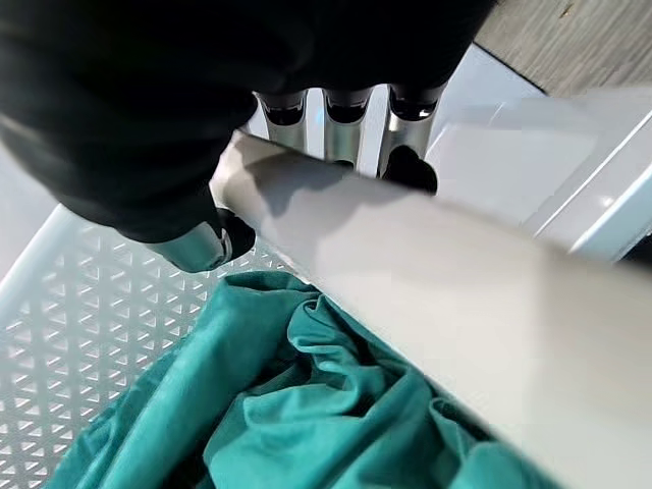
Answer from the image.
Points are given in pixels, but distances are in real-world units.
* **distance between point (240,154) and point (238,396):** 8.9 centimetres
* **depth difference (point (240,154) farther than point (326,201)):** 2.6 centimetres
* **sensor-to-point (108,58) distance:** 4.3 centimetres
